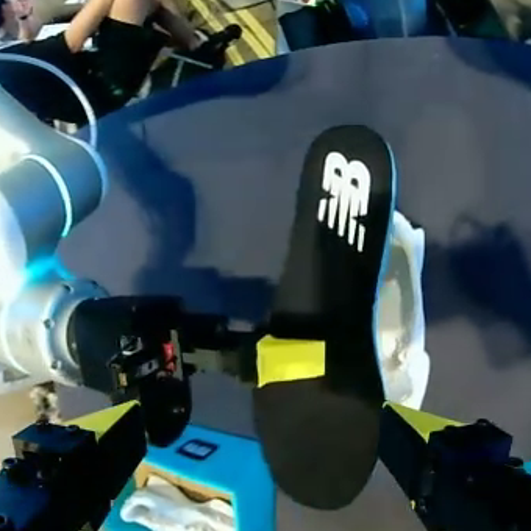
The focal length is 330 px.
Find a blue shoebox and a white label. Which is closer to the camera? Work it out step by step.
Blue shoebox: pixel (216, 461), depth ~ 44.3 cm
White label: pixel (345, 180), depth ~ 18.5 cm
Depths: 18.5 < 44.3
Closer to the camera: white label
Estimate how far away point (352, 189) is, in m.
0.183
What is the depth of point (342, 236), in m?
0.183
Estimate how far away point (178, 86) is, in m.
0.540
